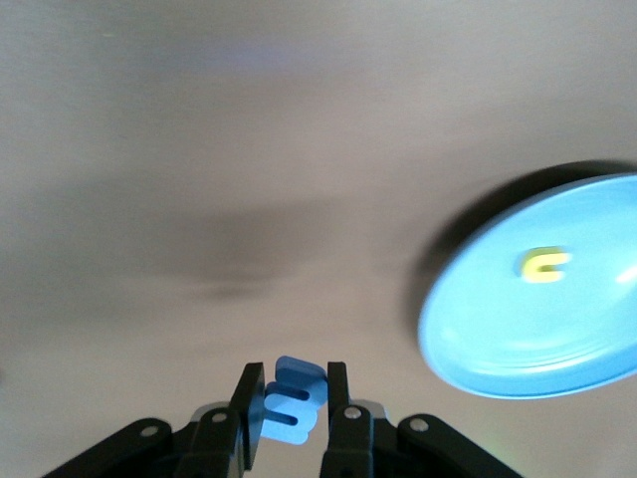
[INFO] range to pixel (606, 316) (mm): 275
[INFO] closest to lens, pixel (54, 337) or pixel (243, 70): pixel (243, 70)
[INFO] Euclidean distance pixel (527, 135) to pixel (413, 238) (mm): 82
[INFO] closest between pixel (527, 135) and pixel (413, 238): pixel (527, 135)
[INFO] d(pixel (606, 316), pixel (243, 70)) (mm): 293
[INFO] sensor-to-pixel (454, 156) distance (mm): 206
